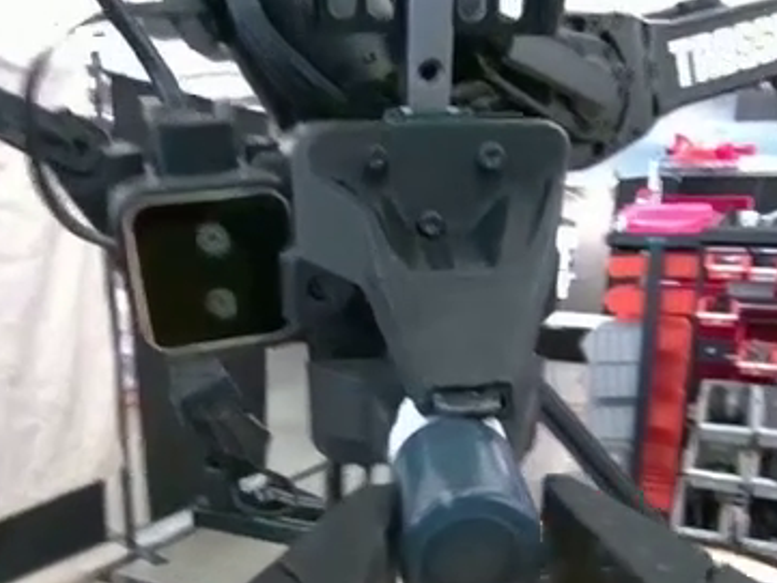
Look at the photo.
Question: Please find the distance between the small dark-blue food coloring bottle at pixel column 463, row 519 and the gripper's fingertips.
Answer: 0.014 metres

